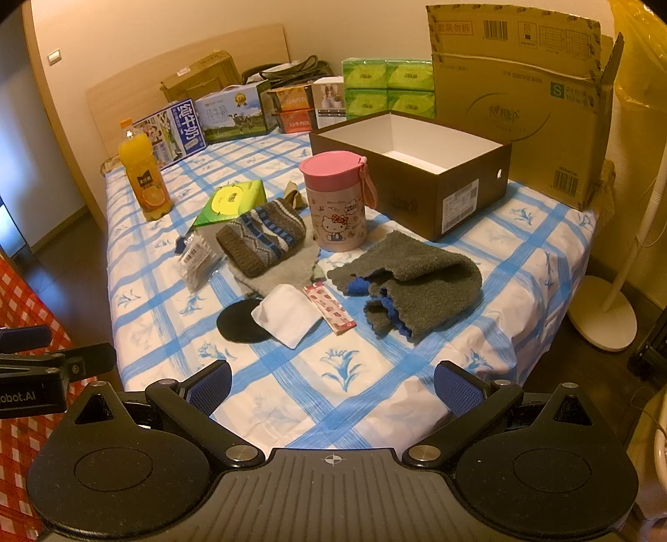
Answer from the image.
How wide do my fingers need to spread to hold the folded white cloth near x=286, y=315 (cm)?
Something like 7.5 centimetres.
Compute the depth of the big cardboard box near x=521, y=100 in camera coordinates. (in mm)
Maybe 457 millimetres.
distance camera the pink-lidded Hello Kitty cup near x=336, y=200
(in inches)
17.2 inches.
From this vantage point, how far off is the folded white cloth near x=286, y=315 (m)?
0.396 metres.
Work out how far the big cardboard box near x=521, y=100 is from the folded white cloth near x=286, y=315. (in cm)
Estimated: 60.6 centimetres.
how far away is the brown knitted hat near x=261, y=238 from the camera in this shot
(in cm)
I'd estimate 45.9 centimetres.
